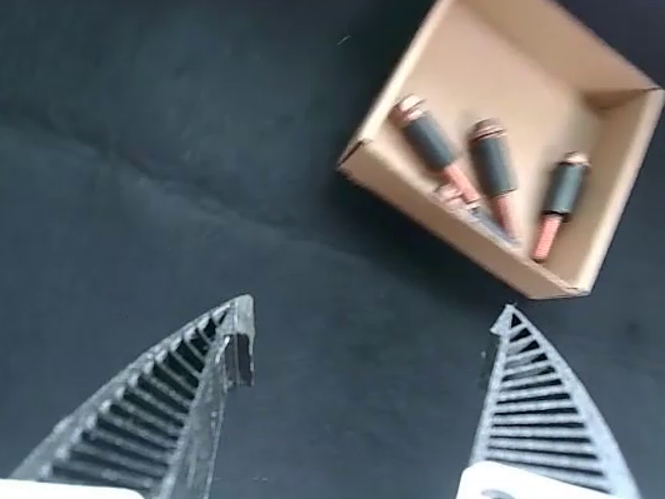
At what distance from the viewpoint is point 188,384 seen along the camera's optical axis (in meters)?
0.10

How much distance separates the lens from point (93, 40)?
294 mm

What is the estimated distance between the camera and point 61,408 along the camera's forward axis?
254 mm

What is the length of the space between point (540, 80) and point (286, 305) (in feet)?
0.70

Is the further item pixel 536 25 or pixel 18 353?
pixel 536 25

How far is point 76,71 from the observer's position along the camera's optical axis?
28.8 centimetres

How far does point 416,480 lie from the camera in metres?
0.30

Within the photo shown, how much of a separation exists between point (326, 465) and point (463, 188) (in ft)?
0.55

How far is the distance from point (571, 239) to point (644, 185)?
92mm

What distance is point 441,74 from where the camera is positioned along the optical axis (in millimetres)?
338

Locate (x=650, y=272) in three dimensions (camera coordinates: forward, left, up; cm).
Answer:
(37.6, -20.1, -1.4)

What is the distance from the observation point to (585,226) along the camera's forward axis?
333 mm

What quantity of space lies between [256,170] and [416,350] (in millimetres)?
131

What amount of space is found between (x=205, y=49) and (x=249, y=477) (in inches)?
8.95

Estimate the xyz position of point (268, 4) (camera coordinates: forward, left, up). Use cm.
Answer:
(32.9, 3.8, 14.3)

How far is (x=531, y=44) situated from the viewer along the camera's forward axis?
0.34 metres

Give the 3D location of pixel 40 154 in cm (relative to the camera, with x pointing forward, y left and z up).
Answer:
(27.4, 14.5, 4.7)

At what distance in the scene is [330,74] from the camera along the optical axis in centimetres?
33.6

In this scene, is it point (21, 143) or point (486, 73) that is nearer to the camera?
point (21, 143)

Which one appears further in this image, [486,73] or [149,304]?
[486,73]

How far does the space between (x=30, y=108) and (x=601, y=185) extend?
314 mm
